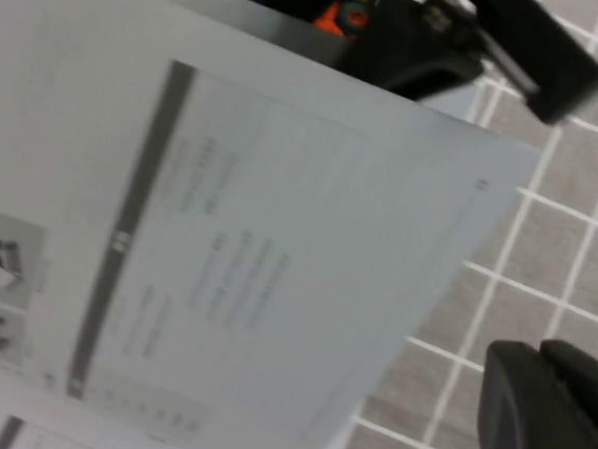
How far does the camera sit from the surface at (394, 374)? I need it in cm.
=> 33.8cm.
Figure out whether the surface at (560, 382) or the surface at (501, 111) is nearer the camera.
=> The surface at (560, 382).
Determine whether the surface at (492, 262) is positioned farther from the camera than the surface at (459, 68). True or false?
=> True.
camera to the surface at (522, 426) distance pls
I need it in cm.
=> 8.4cm.
